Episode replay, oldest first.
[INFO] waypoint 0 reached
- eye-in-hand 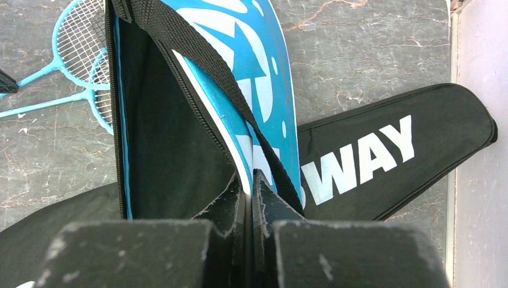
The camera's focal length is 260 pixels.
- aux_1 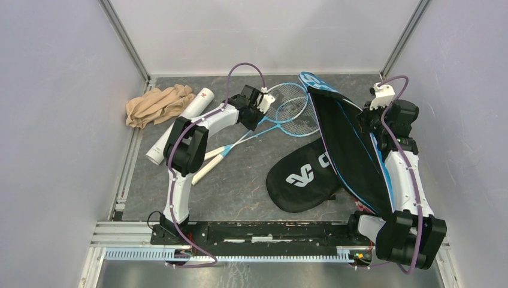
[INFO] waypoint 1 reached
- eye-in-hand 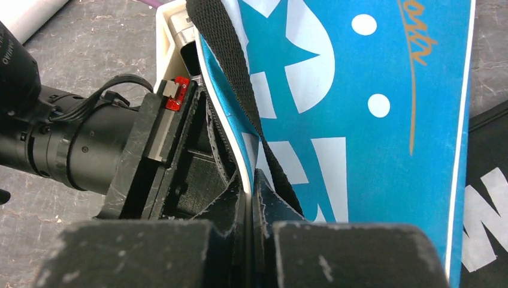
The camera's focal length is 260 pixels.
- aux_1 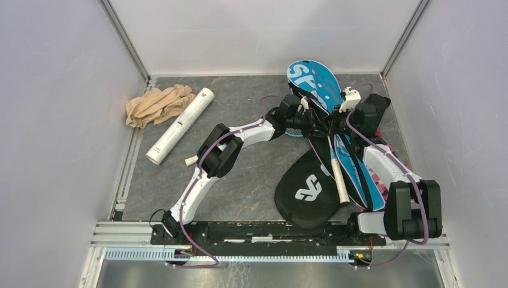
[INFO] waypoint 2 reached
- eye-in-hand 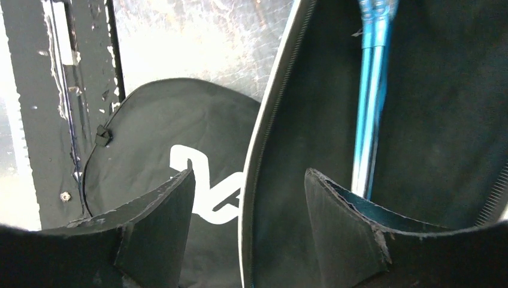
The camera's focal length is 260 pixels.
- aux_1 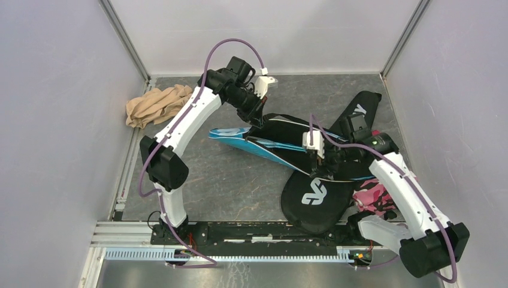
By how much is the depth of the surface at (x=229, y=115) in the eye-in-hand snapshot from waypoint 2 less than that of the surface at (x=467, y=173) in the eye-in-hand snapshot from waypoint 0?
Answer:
6.8 cm
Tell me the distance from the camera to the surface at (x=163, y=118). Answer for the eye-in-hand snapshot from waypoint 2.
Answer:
28.4 cm
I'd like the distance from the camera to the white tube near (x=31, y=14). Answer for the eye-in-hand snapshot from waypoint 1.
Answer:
43.1 cm
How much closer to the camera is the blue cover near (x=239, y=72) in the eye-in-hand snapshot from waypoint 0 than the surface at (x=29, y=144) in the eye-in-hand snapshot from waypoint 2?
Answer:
13.6 cm
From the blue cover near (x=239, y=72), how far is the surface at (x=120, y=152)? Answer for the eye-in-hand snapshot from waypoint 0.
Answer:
12.5 cm
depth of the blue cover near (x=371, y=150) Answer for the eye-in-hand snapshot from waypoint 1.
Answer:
19.2 cm
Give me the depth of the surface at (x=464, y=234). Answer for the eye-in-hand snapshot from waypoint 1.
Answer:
19.8 cm
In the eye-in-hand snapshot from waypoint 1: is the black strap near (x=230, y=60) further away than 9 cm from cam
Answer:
yes
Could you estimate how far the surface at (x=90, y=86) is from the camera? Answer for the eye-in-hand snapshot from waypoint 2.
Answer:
30.5 cm
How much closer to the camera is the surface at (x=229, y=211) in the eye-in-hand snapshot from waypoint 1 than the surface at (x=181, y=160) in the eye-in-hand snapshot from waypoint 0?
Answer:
16.9 cm
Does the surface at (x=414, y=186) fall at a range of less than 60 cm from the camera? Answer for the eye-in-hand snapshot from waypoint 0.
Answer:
yes
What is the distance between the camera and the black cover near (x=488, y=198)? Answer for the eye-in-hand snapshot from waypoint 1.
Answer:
20.1 cm
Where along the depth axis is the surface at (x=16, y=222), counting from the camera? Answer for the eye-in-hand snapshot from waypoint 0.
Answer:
33.6 cm
